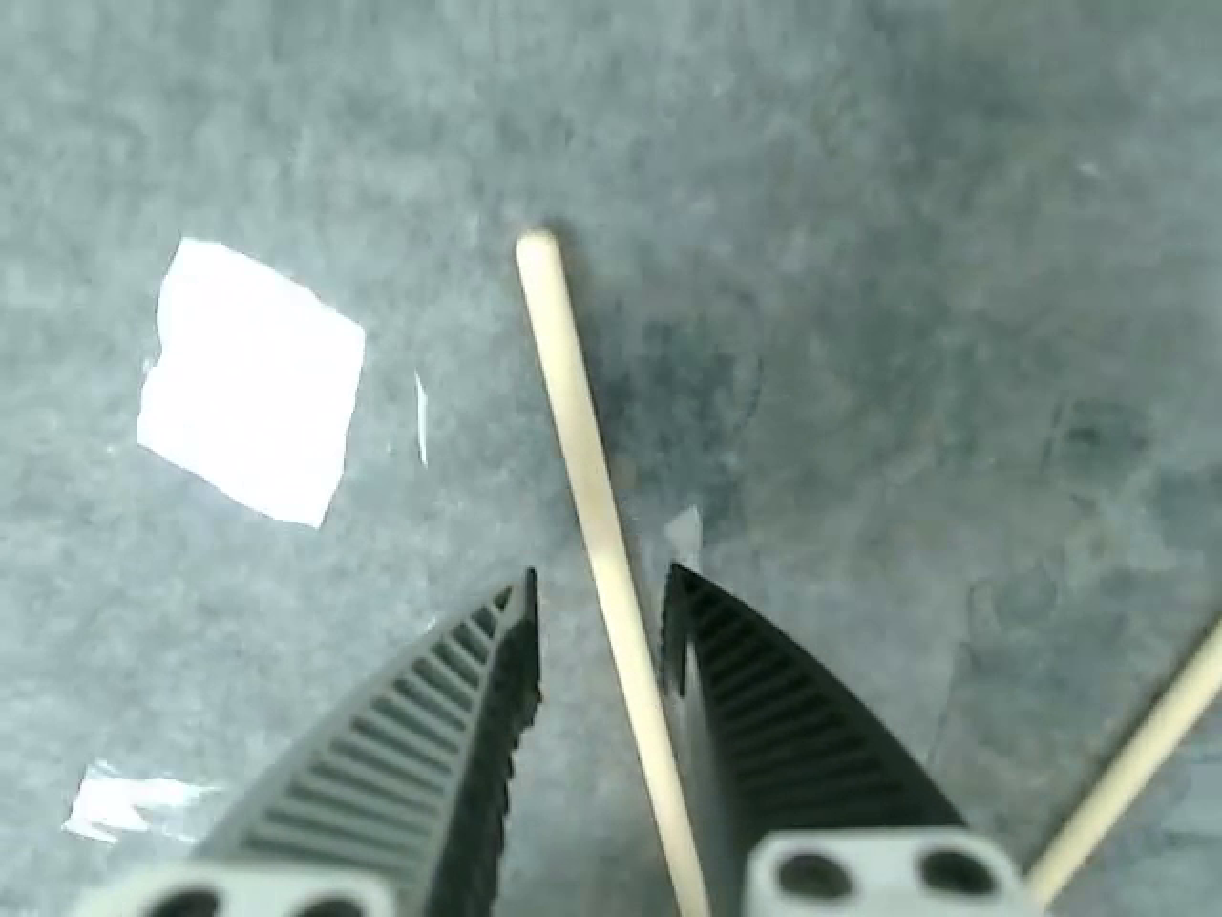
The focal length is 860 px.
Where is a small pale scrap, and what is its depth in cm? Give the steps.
Position in the image: (249, 400)
Opposite edges: (156, 365), (354, 400)
Apparent size = sqrt((354 - 156)^2 + (400 - 365)^2) = 201 px
Physical size: about 2.8 cm
Depth = focal length * physical size / apparent size = 860 * 2.8 / 201 = 12.0 cm
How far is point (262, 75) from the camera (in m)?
0.111
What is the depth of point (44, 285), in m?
0.119
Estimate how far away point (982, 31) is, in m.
0.113
